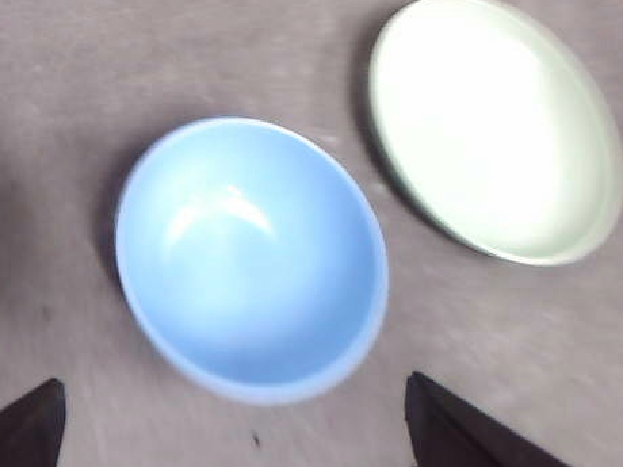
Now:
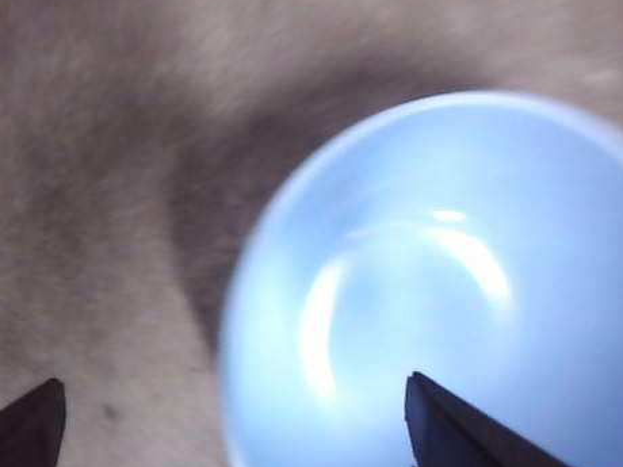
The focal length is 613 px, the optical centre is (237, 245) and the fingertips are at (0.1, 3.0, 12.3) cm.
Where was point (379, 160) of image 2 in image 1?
[193, 156]
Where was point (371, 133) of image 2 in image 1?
[186, 137]
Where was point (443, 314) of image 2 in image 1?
[240, 250]
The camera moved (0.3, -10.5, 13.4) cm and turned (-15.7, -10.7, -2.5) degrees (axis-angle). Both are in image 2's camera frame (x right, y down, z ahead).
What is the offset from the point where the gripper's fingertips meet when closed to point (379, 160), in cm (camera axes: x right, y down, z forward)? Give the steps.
Match in image 1: (193, 156)
Lens distortion: small
Without the rotation = (193, 156) rotated by (15.7, 10.7, 2.5) degrees = (318, -28)
Disparity in y = -28 − 160 = -188 px
Pixels from centre = -28 − 245 = -273 px
Depth = (focal length × move down − pixels from centre × move ahead) ÷ disparity = (613 × (-10.5) − (-273) × 13.4) ÷ (-188) = (-6436.5 − (-3658.2)) ÷ (-188) = -2778.3 ÷ (-188) = 14.8 cm
Right of the camera = (x − centre x) × depth ÷ focal length = (379 − 237) × 14.8 ÷ 613 = 3.4 cm
Down from the camera = (y − centre y) × depth ÷ focal length = (160 − 245) × 14.8 ÷ 613 = -2.1 cm
Offset = (right, down, depth) − fingertips = (3.4, -2.1, 14.8) − (0.1, 3.0, 12.3) = (3.3, -5.1, 2.5) cm
Between the fingers? no
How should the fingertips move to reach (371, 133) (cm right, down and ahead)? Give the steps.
Match in image 1: (186, 137)
Lens distortion: small
Without the rotation = (186, 137) rotated by (15.7, 10.7, 2.5) degrees = (311, -51)
Disparity in y = -51 − 133 = -184 px
Pixels from centre = -51 − 245 = -296 px
Depth = (focal length × move down − pixels from centre × move ahead) ÷ disparity = (613 × (-10.5) − (-296) × 13.4) ÷ (-184) = (-6436.5 − (-3966.4)) ÷ (-184) = -2470.1 ÷ (-184) = 13.4 cm
Right of the camera = (x − centre x) × depth ÷ focal length = (371 − 237) × 13.4 ÷ 613 = 2.9 cm
Down from the camera = (y − centre y) × depth ÷ focal length = (133 − 245) × 13.4 ÷ 613 = -2.4 cm
Offset = (right, down, depth) − fingertips = (2.9, -2.4, 13.4) − (0.1, 3.0, 12.3) = (2.8, -5.4, 1.1) cm
Between the fingers? no
